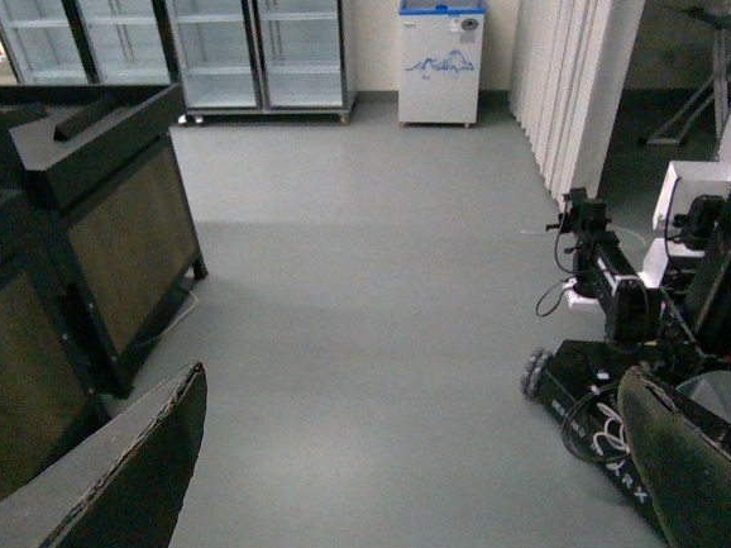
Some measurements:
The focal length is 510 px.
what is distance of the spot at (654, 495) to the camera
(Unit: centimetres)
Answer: 9
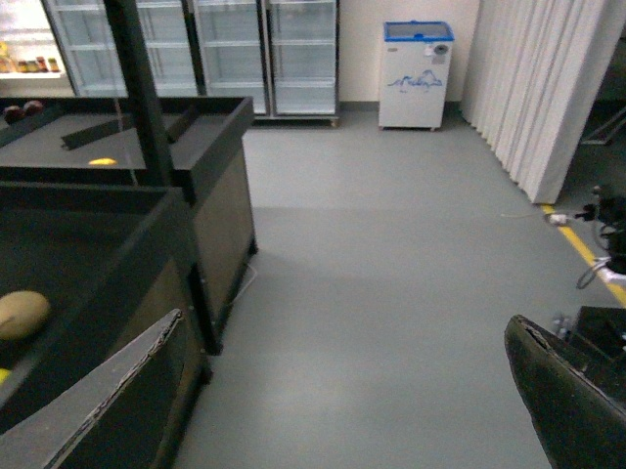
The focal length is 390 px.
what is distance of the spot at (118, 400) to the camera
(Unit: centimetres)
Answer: 7
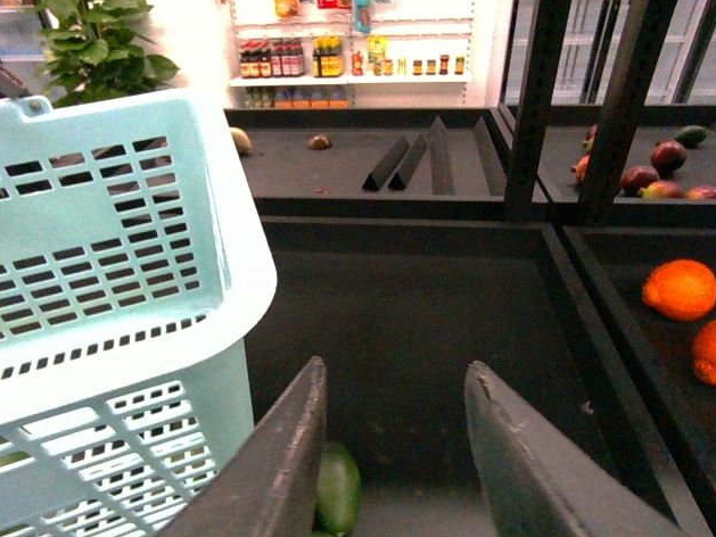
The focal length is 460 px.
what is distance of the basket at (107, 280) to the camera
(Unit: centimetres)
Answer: 40
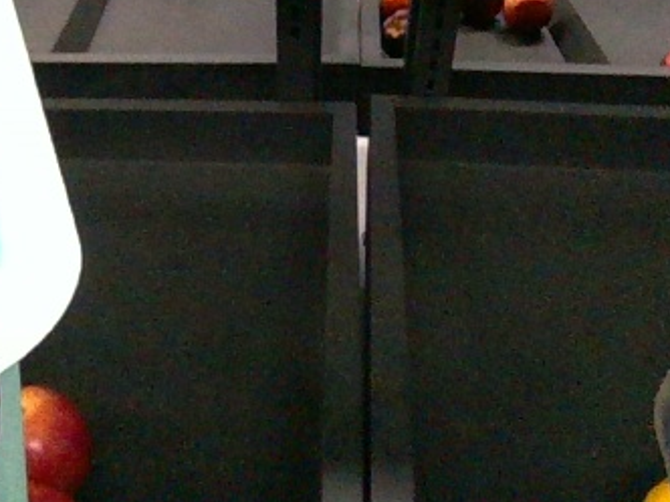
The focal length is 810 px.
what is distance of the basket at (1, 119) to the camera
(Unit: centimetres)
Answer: 23
